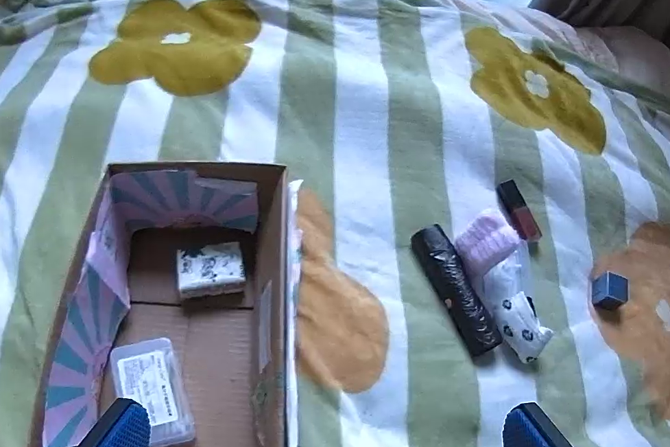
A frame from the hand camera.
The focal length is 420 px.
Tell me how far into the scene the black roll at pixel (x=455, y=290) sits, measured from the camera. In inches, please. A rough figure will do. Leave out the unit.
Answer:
17
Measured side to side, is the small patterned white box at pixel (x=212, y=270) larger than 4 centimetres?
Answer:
yes
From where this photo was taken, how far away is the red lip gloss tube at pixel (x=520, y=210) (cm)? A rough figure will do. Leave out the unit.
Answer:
48
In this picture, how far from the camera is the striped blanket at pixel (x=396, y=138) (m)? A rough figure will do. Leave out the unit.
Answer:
0.50
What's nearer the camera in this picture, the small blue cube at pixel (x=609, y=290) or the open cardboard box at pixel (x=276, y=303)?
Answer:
open cardboard box
